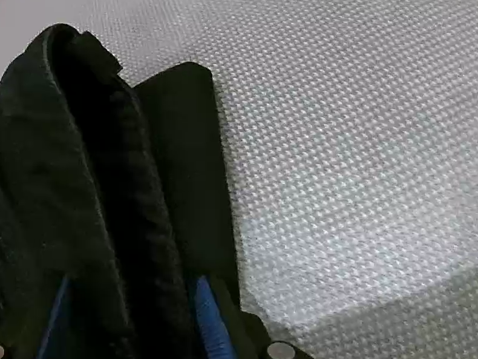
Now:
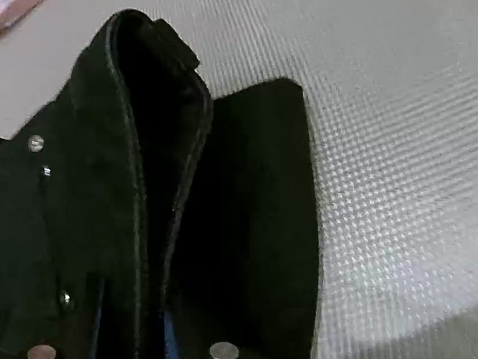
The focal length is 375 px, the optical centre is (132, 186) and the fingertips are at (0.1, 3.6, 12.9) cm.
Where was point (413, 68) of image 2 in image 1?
[326, 40]
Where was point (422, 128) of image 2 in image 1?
[339, 100]
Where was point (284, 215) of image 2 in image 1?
[199, 201]
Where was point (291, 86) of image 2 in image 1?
[198, 70]
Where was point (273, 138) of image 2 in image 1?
[181, 125]
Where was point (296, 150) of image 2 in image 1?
[211, 134]
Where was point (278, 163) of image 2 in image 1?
[188, 149]
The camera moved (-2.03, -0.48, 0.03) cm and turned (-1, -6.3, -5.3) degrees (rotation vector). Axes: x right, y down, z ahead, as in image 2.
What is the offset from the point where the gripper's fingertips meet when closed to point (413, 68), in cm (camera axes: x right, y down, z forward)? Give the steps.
Same point in image 1: (326, 40)
Lens distortion: too large to triangulate
Depth ≈ 12.8 cm
Right of the camera ≈ 12.8 cm
Down from the camera ≈ -5.4 cm
Offset = (right, down, depth) - fingertips = (12.8, -5.4, 12.8) - (0.1, 3.6, 12.9) = (12.7, -9.0, -0.1) cm
Would the fingertips close on that exact spot? no
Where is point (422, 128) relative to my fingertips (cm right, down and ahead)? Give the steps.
Same point in image 1: (339, 100)
Lens distortion: too large to triangulate
Depth ≈ 11.9 cm
Right of the camera ≈ 12.0 cm
Down from the camera ≈ -2.4 cm
Offset = (right, down, depth) - fingertips = (12.0, -2.4, 11.9) - (0.1, 3.6, 12.9) = (11.9, -6.0, -1.0) cm
Would the fingertips close on that exact spot? no
